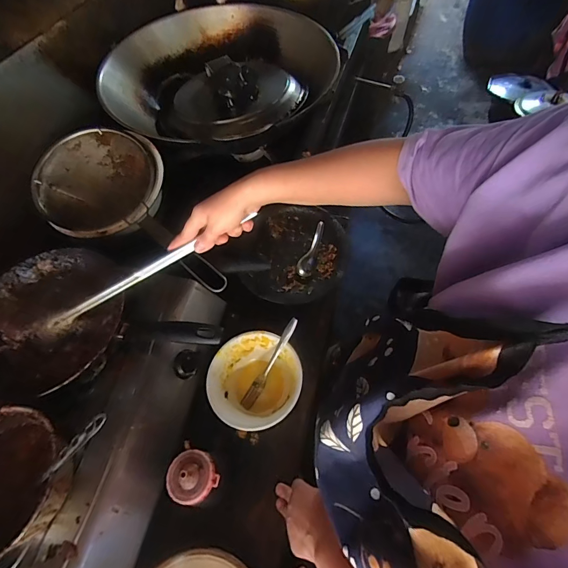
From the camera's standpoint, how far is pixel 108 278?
651 millimetres

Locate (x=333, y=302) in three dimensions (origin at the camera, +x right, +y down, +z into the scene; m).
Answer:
(0.098, 0.029, 0.722)

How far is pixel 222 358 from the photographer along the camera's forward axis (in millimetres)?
672

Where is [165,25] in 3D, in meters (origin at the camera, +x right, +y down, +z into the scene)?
(-0.319, -0.698, 0.907)

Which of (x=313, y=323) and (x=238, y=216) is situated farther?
(x=313, y=323)

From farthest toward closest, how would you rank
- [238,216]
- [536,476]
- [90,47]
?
[90,47] > [238,216] > [536,476]

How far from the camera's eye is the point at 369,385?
0.370 metres

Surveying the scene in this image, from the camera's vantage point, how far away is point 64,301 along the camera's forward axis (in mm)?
633

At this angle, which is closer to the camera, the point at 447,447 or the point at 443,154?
the point at 447,447

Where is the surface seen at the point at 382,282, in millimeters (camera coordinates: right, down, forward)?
(459, -21, 1688)

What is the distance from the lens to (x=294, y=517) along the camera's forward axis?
1.728 feet

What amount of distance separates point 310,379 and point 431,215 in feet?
1.300

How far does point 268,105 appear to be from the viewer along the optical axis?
2.665 feet

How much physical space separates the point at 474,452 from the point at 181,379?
521 millimetres

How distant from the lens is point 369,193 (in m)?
0.454

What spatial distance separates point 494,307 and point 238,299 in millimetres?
567

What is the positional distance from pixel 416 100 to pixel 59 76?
6.940ft

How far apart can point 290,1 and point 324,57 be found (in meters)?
0.204

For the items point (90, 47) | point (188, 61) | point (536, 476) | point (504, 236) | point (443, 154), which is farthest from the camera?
point (188, 61)

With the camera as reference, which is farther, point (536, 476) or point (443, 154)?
point (443, 154)

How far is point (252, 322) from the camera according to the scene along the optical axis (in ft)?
2.484

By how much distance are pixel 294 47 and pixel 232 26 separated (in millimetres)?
191

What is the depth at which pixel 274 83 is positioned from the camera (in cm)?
87.2
